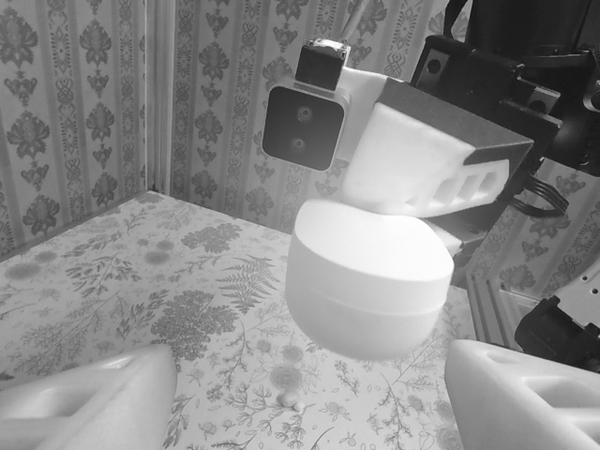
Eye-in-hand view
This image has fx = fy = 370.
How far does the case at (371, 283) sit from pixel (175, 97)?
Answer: 822 millimeters
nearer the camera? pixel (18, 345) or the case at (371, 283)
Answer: The case at (371, 283)
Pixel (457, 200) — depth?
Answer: 121 millimeters
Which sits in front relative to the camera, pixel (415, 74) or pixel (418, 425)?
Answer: Pixel (415, 74)
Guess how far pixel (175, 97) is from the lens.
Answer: 792 millimeters
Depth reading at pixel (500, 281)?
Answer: 742 millimeters
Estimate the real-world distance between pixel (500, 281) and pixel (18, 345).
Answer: 799 millimeters
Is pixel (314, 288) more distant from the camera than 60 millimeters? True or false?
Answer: True
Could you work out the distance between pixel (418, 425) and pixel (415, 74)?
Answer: 399 millimeters
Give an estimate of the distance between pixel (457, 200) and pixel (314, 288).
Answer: 63 millimeters
